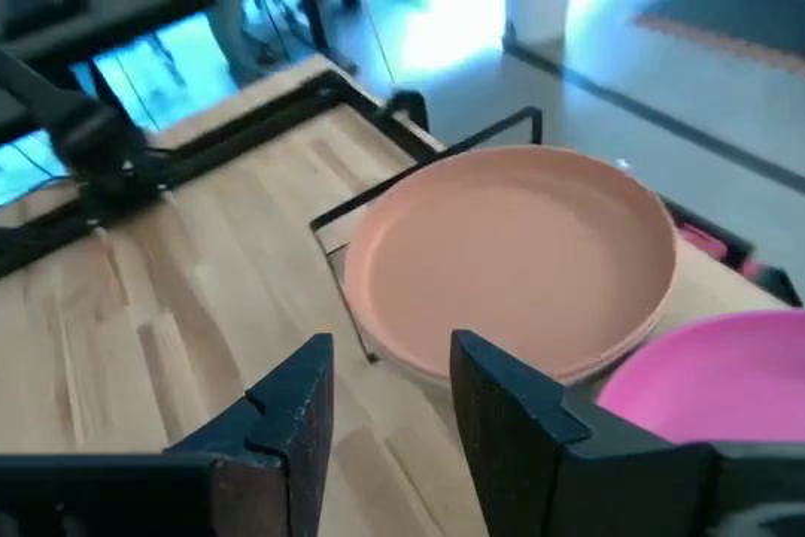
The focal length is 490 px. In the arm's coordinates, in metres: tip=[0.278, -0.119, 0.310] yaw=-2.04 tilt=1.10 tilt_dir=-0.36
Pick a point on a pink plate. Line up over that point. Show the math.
Pink plate: pixel (717, 382)
Spot straight below the gripper: below the picture
Error right in the picture ≈ 0.133 m
Error up in the picture ≈ 0.050 m
Picture right, in the arm's axes = (cos(yaw), sin(yaw)) = (cos(-2.04), sin(-2.04)) = (-0.452, -0.892)
Picture up, in the arm's axes = (-sin(yaw), cos(yaw)) = (0.892, -0.452)
Move = error right × picture right + error up × picture up = 0.133 × (-0.452, -0.892) + 0.050 × (0.892, -0.452) = (-0.016, -0.141) m
Target = tip + move = (0.278, -0.119) + (-0.016, -0.141) = (0.262, -0.260) m
Length of the move = √((-0.016)² + (-0.141)²) = 0.142 m
Lined up before the move (within 0.02 m)? 0.142 ≥ 0.02, so no
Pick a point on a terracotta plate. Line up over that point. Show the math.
Terracotta plate: pixel (512, 246)
Spot straight below the gripper: below the picture
Error right in the picture ≈ 0.067 m
Error up in the picture ≈ 0.171 m
Picture right, in the arm's axes = (cos(yaw), sin(yaw)) = (cos(-2.04), sin(-2.04)) = (-0.452, -0.892)
Picture up, in the arm's axes = (-sin(yaw), cos(yaw)) = (0.892, -0.452)
Move = error right × picture right + error up × picture up = 0.067 × (-0.452, -0.892) + 0.171 × (0.892, -0.452) = (0.122, -0.137) m
Target = tip + move = (0.278, -0.119) + (0.122, -0.137) = (0.400, -0.256) m
Length of the move = √(0.122² + (-0.137)²) = 0.183 m
Lined up before the move (within 0.02 m)? 0.183 ≥ 0.02, so no
